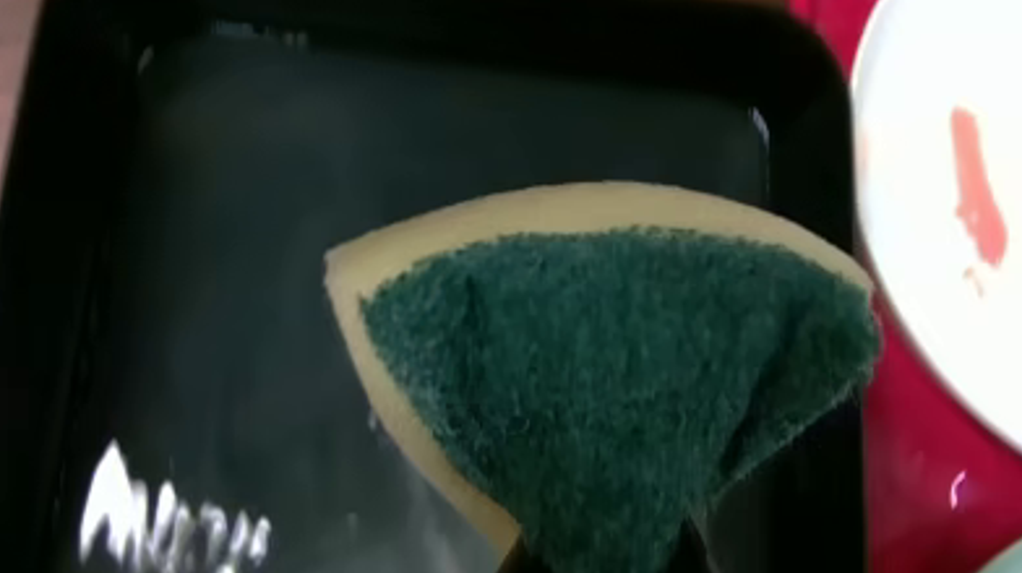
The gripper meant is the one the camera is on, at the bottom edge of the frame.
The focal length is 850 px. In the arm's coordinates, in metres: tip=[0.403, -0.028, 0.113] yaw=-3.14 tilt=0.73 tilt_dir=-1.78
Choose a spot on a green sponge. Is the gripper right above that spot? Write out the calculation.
Green sponge: pixel (613, 358)
Where the gripper would land: (606, 554)
Gap right in the image: about -0.004 m
Gap up in the image: about 0.018 m
Image right, in the arm's axes = (cos(yaw), sin(yaw)) = (cos(-3.14), sin(-3.14)) = (-1.000, -0.002)
Image up, in the arm's axes = (-sin(yaw), cos(yaw)) = (0.002, -1.000)
Move = gap right * image right + gap up * image up = -0.004 * (-1.000, -0.002) + 0.018 * (0.002, -1.000) = (0.004, -0.018) m
Goal = tip + move = (0.403, -0.028) + (0.004, -0.018) = (0.407, -0.046) m
Length of the move = sqrt(0.004^2 + (-0.018)^2) = 0.018 m
Lined up (within 0.02 m)? 0.018 < 0.02, so yes
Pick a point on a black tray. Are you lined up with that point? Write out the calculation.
Black tray: pixel (121, 308)
Where the gripper would land: (606, 554)
Gap right in the image: about -0.098 m
Gap up in the image: about 0.047 m
Image right, in the arm's axes = (cos(yaw), sin(yaw)) = (cos(-3.14), sin(-3.14)) = (-1.000, -0.002)
Image up, in the arm's axes = (-sin(yaw), cos(yaw)) = (0.002, -1.000)
Move = gap right * image right + gap up * image up = -0.098 * (-1.000, -0.002) + 0.047 * (0.002, -1.000) = (0.098, -0.047) m
Goal = tip + move = (0.403, -0.028) + (0.098, -0.047) = (0.501, -0.075) m
Length of the move = sqrt(0.098^2 + (-0.047)^2) = 0.109 m
Lined up (within 0.02 m)? 0.109 >= 0.02, so no
